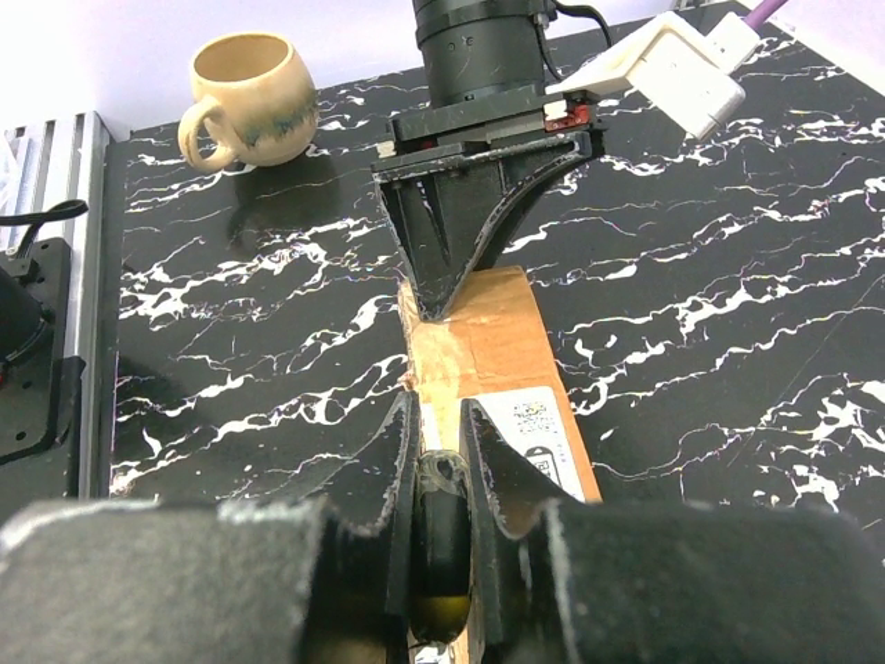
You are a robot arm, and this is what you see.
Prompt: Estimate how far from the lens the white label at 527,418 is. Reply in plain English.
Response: From the lens, the white label at 527,418 is about 9.9 inches away.

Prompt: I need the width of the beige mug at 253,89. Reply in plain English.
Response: The beige mug at 253,89 is roughly 3.8 inches across.

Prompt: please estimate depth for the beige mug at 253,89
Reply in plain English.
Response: Judging by eye, the beige mug at 253,89 is 16.6 inches from the camera.

